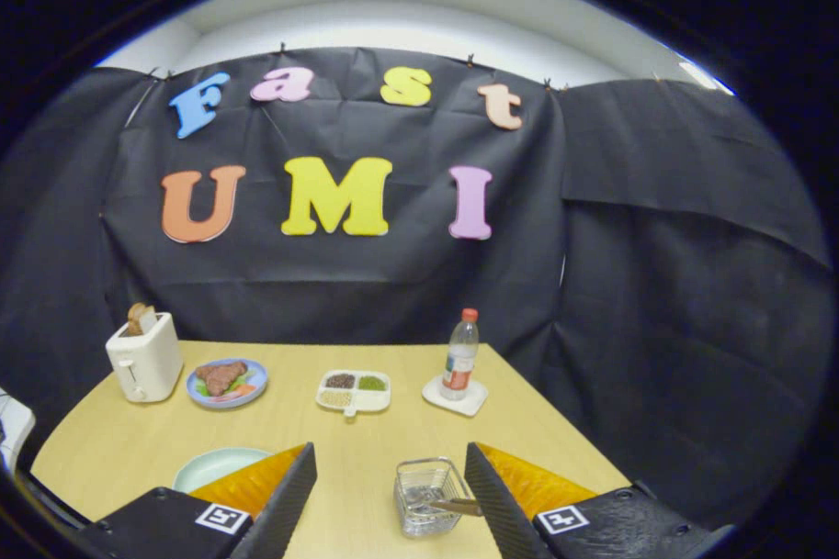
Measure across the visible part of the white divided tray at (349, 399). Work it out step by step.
Real size ~ 15.9 cm
Edge pixels: (316, 393), (390, 393)
Size in pixels = 390 - 316 = 74 px
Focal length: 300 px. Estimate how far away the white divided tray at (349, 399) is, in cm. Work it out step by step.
Depth = focal length * real size / size in pixels = 300 * 15.9 / 74 = 64.5 cm
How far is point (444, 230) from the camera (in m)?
0.953
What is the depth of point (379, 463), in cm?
43.6
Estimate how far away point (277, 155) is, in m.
0.758
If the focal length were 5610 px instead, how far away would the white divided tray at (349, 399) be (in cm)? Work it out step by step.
Depth = focal length * real size / size in pixels = 5610 * 15.9 / 74 = 1205.4 cm
